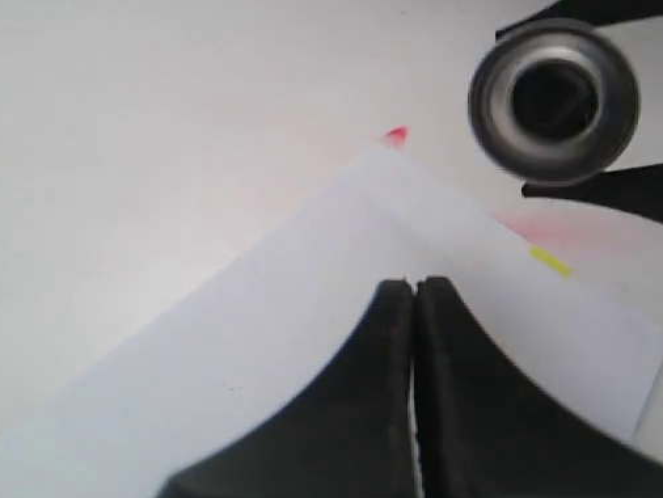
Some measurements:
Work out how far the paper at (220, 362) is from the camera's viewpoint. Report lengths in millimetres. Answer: Approx. 315 millimeters.
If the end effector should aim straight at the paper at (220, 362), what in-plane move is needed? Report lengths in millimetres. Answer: Left by 93 millimeters and down by 122 millimeters.
